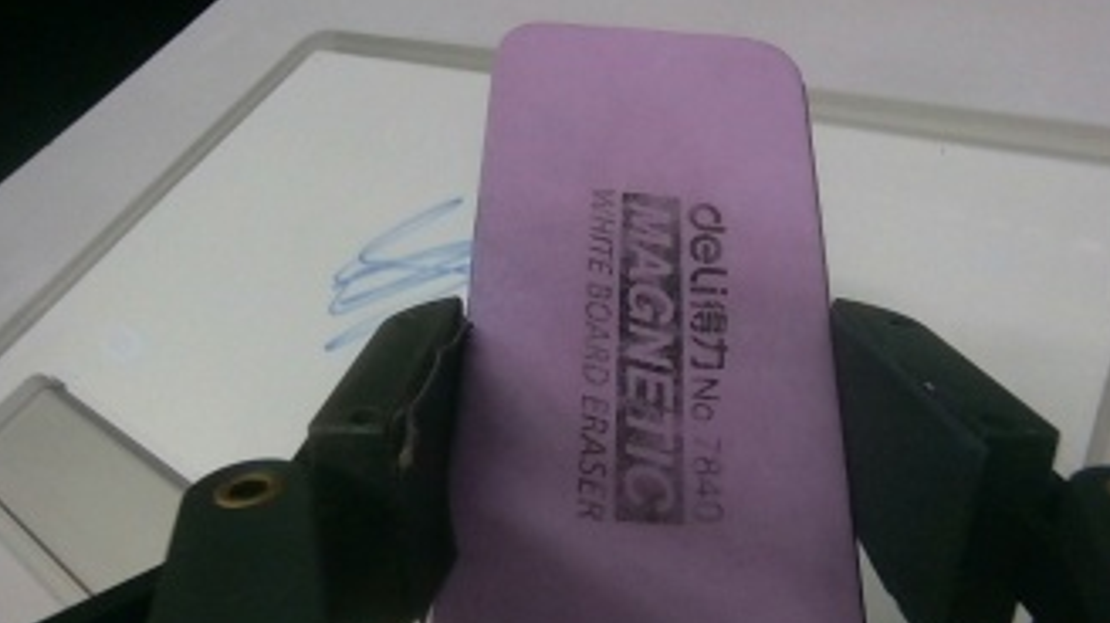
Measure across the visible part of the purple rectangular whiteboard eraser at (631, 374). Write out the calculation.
Real size ≈ 4.6 cm
Edges: (465, 374), (830, 374)
Apparent size = 830 − 465 = 365 px
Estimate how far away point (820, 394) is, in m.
0.09
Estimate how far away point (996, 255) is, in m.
0.23
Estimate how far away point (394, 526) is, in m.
0.07
